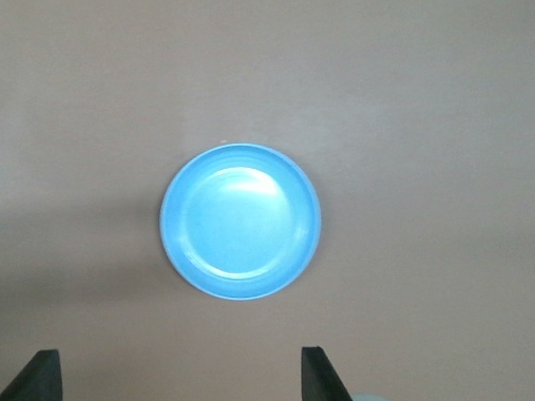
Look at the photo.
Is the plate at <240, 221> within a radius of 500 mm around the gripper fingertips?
Yep
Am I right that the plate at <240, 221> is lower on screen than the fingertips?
Nope
